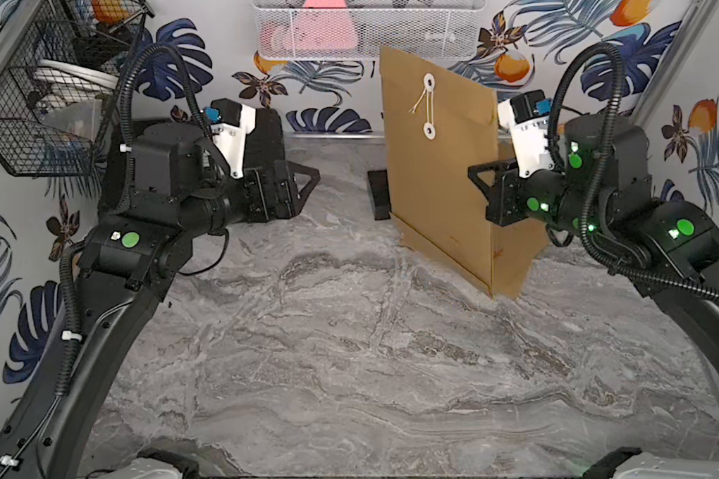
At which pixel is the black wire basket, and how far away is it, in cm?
(33, 100), 85.8 cm
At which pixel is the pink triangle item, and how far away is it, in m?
(325, 22), 0.927 m
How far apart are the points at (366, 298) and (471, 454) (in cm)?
31.1
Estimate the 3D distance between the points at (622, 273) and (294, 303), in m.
0.626
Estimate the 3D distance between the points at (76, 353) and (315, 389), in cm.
51.2
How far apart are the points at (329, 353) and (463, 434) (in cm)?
25.2
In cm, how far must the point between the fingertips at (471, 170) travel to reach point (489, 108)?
10.6
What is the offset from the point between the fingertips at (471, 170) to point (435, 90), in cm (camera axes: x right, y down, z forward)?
-4.6, -10.6, 0.3
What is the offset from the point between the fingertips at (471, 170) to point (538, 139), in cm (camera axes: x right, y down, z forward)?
5.0, -3.0, -10.5
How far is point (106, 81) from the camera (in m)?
0.842
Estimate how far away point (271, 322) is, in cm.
94.9
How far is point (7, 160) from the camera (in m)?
0.788
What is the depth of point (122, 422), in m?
0.846
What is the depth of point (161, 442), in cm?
82.2
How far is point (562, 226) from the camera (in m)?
0.551
